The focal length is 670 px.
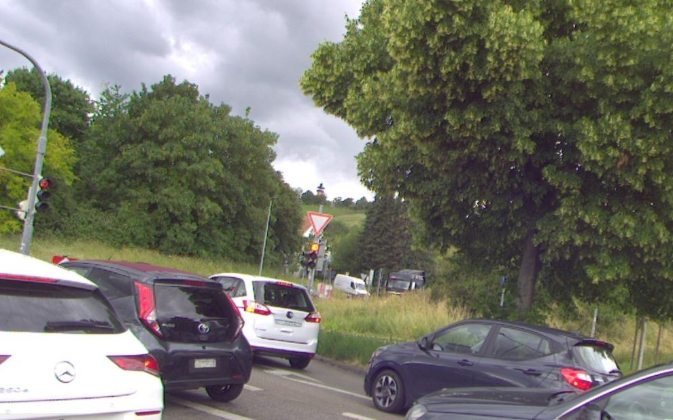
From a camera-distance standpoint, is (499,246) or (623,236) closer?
(623,236)

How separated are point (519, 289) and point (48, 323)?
11.3 m

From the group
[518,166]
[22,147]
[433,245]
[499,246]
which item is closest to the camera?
[518,166]

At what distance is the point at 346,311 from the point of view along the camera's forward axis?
95.4 ft

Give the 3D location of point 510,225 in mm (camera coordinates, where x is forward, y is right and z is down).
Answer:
(14100, 3718, 300)

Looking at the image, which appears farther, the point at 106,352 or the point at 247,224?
the point at 247,224

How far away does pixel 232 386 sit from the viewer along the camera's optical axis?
778 centimetres

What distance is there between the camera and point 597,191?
35.7 ft

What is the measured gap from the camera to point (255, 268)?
68.4m

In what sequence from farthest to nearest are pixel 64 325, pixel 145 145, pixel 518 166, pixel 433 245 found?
pixel 145 145
pixel 433 245
pixel 518 166
pixel 64 325

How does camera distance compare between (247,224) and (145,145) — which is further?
(247,224)

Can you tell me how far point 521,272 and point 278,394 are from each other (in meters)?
6.70

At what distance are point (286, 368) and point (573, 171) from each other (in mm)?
6435

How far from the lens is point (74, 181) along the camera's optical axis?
201 feet

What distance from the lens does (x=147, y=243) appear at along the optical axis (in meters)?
63.2

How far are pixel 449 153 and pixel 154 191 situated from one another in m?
55.8

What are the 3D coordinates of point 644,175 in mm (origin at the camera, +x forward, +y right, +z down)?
(9897, 4689, -543)

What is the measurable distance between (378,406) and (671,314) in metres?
7.25

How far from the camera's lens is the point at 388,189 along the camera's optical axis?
13.7 metres

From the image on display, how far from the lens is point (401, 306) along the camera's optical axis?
30.4 metres

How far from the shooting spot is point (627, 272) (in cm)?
1035

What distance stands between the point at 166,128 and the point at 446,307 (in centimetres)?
4340

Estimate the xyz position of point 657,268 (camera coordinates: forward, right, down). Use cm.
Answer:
(1064, 534, 90)
